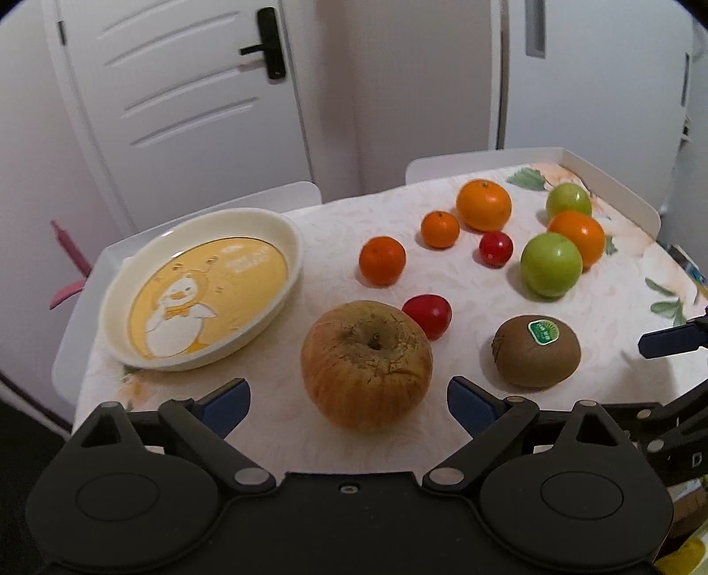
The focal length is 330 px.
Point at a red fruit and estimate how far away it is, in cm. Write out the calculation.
Pixel: (429, 310)
Edge pixels: (416, 296), (446, 329)
Apparent size = sqrt((446 - 416)**2 + (329 - 296)**2) = 45 px
Physical size ~ 3.1 cm
Depth = focal length * physical size / apparent size = 330 * 3.1 / 45 = 22.7 cm
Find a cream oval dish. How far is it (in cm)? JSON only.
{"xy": [210, 282], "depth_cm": 29.0}
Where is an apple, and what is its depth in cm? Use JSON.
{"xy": [552, 262], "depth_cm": 21.4}
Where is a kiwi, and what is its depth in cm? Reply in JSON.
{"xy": [534, 350], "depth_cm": 17.1}
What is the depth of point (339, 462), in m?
0.174
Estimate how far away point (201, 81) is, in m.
0.830
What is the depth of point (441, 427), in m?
0.182
